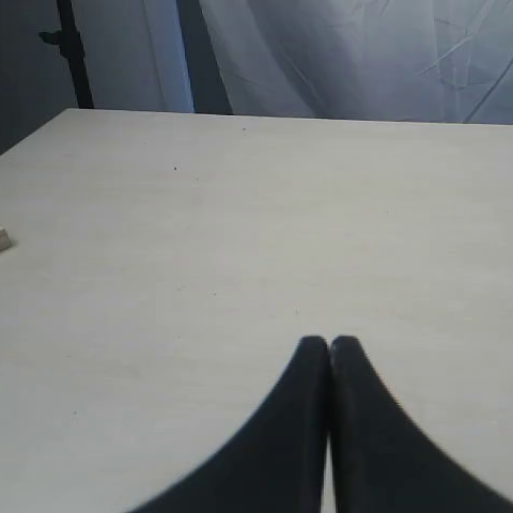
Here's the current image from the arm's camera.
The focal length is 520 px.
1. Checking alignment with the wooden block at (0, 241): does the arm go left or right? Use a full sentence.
The wooden block at (0, 241) lies to the gripper's left.
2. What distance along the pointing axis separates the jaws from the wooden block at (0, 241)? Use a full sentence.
Counting only the direction the gripper points, the wooden block at (0, 241) is ahead of the jaw tips by 11.3 inches.
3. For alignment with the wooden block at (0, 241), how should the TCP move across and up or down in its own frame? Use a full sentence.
Aligning the claw with the wooden block at (0, 241) in the end effector's frame takes 10.1 inches to the left and 3.2 inches down.
